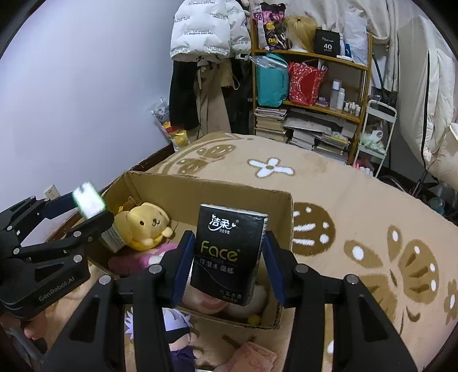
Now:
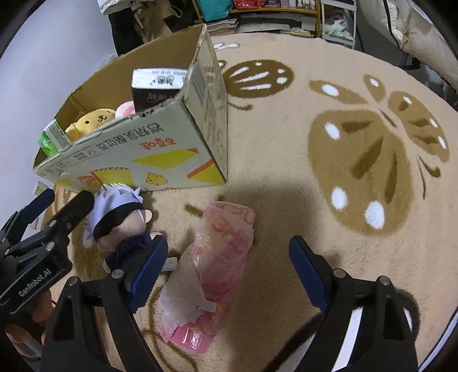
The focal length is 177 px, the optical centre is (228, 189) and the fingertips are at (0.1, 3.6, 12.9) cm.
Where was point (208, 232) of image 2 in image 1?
[244, 364]
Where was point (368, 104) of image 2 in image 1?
[382, 267]
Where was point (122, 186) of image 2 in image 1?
[176, 312]
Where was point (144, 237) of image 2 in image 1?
[188, 353]
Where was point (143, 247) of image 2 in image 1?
[186, 359]
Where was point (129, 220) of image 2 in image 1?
[179, 340]
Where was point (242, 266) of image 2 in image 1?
out of view
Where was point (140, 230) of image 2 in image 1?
[184, 346]
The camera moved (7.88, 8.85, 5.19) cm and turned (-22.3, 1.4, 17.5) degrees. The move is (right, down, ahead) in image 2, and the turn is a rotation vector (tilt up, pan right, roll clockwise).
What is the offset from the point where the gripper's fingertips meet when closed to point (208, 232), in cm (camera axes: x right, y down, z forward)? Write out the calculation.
Same point in image 1: (244, 364)
Lens distortion: too large to triangulate
Depth ≈ 13.3 cm
Right of the camera = (x − centre x) × depth / focal length = (208 − 228) × 13.3 / 177 = -1.5 cm
Down from the camera = (y − centre y) × depth / focal length = (232 − 189) × 13.3 / 177 = 3.2 cm
From the fingertips = (right, down, depth) − fingertips = (-1.5, 3.2, 13.3) − (0.1, 3.6, 12.9) = (-1.6, -0.4, 0.4) cm
Is that point where the fingertips would close? yes
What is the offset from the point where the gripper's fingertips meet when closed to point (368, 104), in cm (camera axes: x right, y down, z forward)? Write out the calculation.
Same point in image 1: (382, 267)
Lens distortion: too large to triangulate
Depth ≈ 17.2 cm
Right of the camera ≈ 20.2 cm
Down from the camera ≈ -12.3 cm
From the fingertips = (right, down, depth) − fingertips = (20.2, -12.3, 17.2) − (0.1, 3.6, 12.9) = (20.1, -15.9, 4.3) cm
Is that point where the fingertips would close? no
